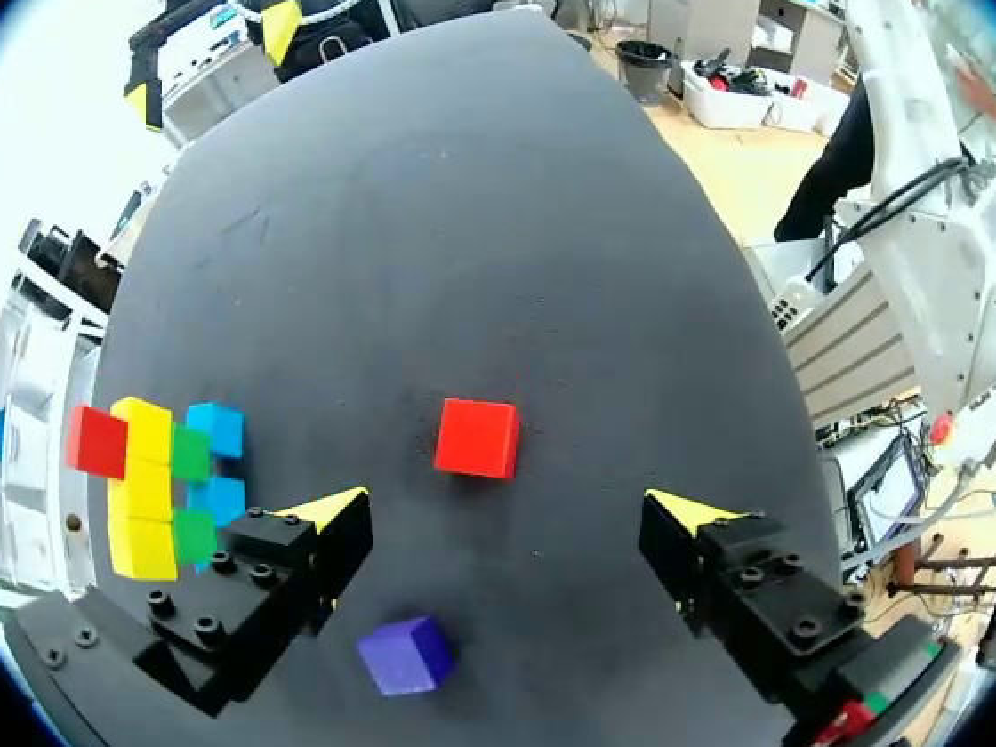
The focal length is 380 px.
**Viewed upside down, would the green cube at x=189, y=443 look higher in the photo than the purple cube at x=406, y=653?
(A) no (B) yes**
(A)

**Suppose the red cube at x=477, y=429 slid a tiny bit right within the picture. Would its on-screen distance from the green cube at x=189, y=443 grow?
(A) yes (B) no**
(A)

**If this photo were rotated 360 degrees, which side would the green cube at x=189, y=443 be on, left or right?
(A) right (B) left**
(B)

